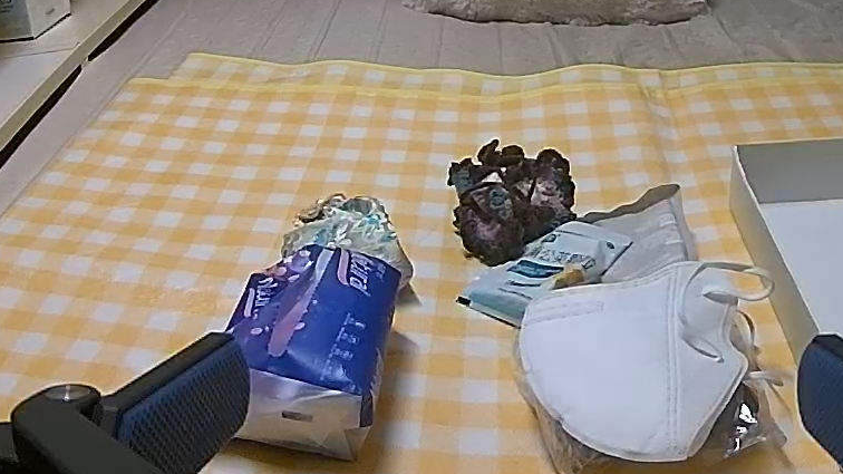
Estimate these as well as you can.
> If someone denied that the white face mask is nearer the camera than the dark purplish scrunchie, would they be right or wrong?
wrong
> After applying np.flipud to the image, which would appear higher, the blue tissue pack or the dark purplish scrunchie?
the blue tissue pack
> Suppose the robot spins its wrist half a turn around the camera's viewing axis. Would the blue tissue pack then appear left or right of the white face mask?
right
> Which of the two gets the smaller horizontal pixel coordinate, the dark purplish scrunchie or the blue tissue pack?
the blue tissue pack
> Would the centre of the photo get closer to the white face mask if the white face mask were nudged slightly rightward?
no
